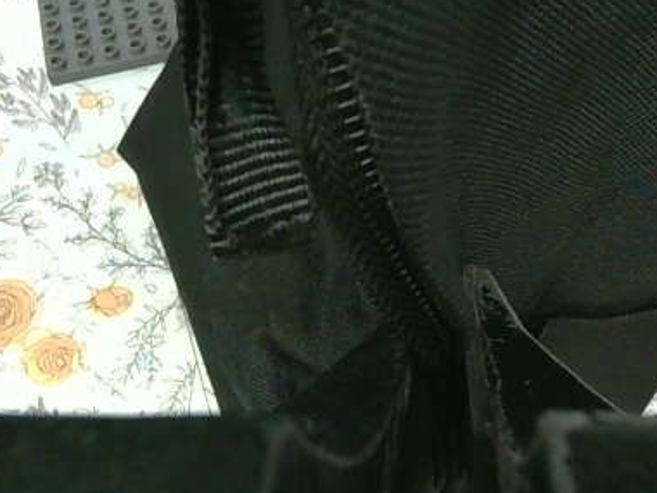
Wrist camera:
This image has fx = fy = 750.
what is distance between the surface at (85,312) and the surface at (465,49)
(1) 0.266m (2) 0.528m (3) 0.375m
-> 3
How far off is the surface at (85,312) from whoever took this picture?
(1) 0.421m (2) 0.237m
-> 1
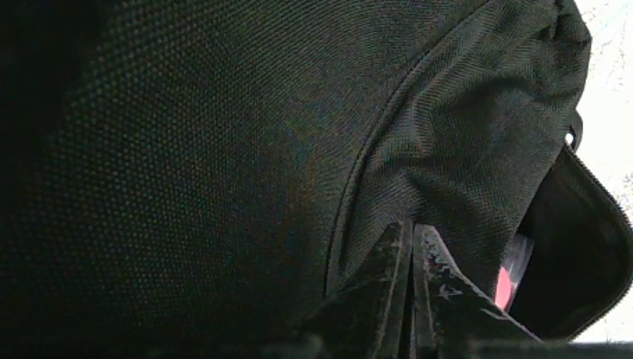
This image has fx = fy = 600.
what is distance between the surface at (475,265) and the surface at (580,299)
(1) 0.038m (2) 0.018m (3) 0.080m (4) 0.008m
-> 3
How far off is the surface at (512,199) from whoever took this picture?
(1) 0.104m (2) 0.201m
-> 2
